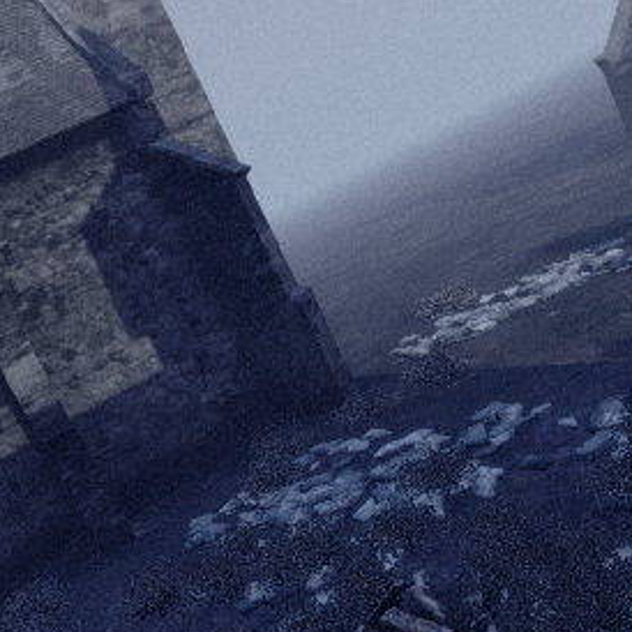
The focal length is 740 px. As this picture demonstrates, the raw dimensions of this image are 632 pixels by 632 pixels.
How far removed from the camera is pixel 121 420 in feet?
43.9

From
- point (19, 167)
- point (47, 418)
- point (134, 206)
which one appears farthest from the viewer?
point (134, 206)

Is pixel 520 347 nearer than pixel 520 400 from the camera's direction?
No

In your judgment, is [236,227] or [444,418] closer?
[444,418]

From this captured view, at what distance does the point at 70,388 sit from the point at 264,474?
4.18 meters

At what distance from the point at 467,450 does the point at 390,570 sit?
2928mm

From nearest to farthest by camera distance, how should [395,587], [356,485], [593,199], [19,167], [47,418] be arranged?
[395,587] < [356,485] < [47,418] < [19,167] < [593,199]

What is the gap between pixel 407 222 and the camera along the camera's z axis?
40.3 metres

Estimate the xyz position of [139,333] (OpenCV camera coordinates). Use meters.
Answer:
(-3.39, 0.35, 13.70)

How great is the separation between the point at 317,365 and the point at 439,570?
690 centimetres

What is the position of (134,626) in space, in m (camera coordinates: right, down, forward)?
(-2.34, 4.03, 9.03)

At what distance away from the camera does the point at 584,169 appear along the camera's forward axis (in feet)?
95.3

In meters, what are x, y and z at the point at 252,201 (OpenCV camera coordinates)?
(-1.26, -2.08, 13.91)

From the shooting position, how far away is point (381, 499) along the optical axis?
9.54m

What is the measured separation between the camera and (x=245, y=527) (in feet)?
32.1

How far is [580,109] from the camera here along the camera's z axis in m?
57.4

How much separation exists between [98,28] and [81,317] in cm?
710

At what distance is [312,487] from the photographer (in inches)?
428

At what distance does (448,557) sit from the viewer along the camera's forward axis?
7761 millimetres

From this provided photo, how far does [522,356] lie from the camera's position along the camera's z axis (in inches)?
500

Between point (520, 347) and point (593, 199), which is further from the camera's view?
point (593, 199)

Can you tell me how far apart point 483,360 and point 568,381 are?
2.51 m

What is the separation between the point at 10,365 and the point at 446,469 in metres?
6.98
